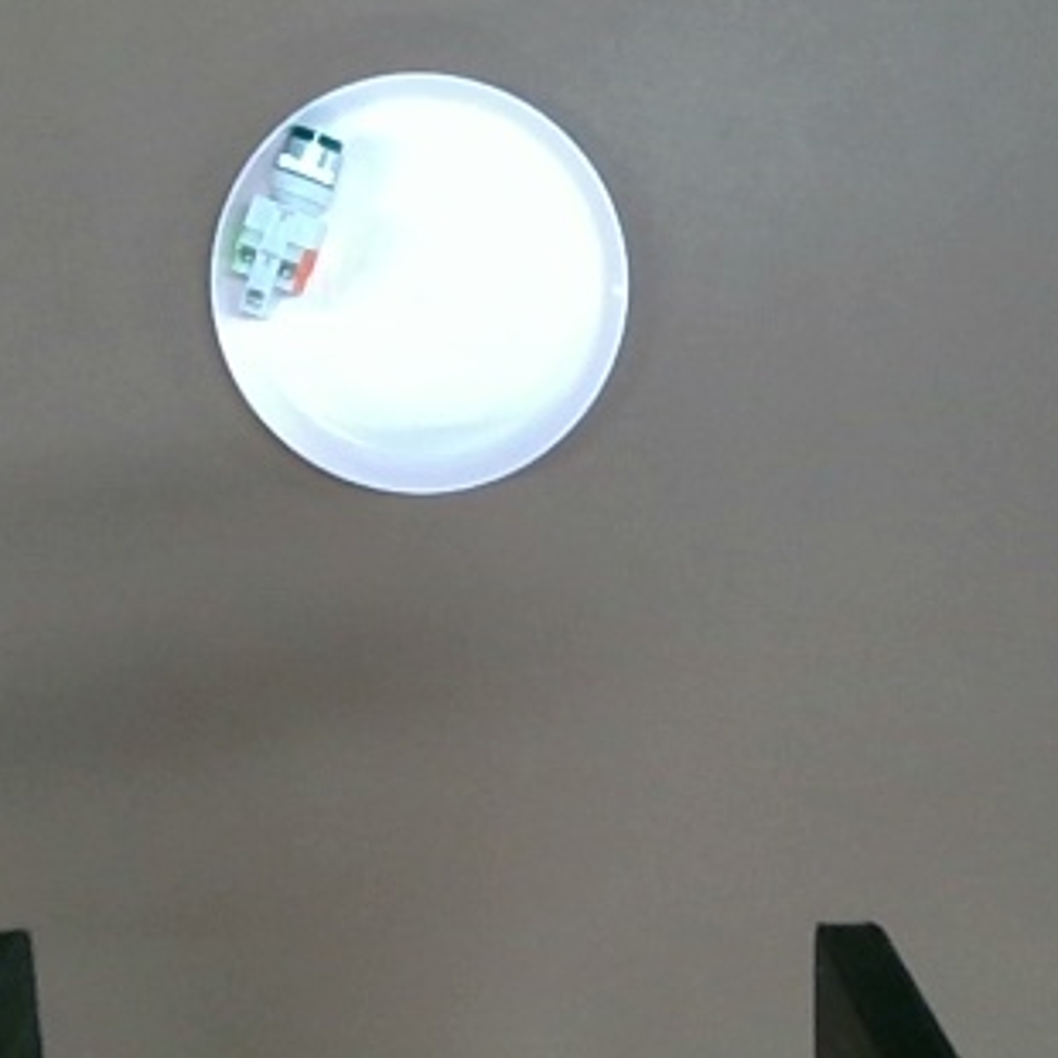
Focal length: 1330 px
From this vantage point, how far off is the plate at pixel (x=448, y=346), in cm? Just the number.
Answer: 60.3
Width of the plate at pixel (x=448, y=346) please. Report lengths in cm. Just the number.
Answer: 18.3
